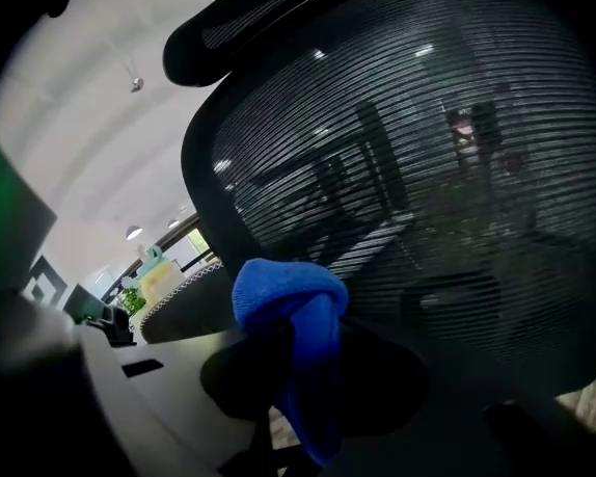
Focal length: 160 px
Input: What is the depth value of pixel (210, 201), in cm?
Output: About 18.9 cm from the camera.
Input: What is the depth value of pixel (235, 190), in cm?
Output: About 17.7 cm from the camera.
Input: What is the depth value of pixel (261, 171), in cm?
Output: About 15.0 cm from the camera.
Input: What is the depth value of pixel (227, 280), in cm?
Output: About 27.2 cm from the camera.
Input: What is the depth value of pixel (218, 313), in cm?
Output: About 27.4 cm from the camera.
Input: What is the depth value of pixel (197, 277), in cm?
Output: About 25.4 cm from the camera.
